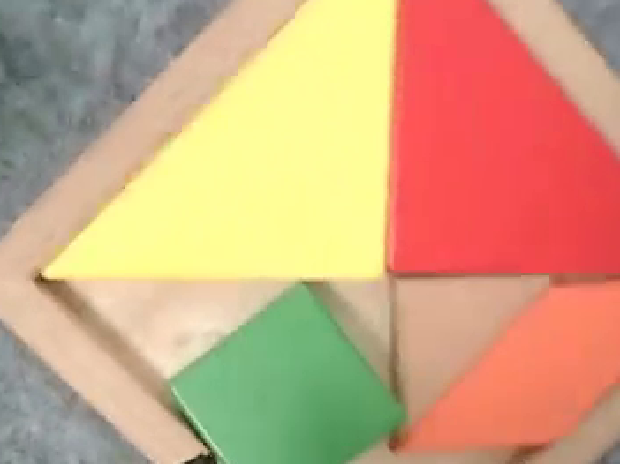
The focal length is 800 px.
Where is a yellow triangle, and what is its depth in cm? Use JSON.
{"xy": [269, 189], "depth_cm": 15.9}
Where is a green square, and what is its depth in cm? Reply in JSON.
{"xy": [288, 403], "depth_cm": 16.7}
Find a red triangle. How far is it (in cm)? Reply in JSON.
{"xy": [507, 182], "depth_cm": 16.2}
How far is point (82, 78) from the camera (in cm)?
16.5
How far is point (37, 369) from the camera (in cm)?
17.4
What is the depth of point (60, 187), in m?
0.159
